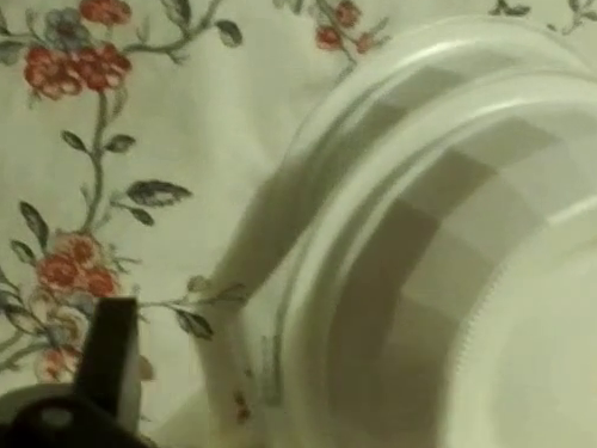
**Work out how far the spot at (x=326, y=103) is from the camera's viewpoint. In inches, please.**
It's 9.3 inches away.

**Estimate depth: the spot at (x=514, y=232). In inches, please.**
Looks like 7.8 inches.

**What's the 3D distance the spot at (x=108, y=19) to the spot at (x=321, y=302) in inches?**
Best guess: 3.4 inches.

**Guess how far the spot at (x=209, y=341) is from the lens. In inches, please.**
About 9.0 inches.

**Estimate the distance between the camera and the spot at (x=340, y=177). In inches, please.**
The spot at (x=340, y=177) sits about 9.0 inches away.

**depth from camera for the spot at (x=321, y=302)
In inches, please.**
Somewhere near 8.5 inches.

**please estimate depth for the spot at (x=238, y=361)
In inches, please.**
Its depth is about 9.1 inches.

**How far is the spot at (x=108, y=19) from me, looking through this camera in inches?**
The camera is 8.3 inches from the spot at (x=108, y=19).

